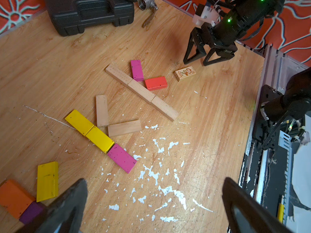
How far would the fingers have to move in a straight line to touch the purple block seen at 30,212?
28.4 cm

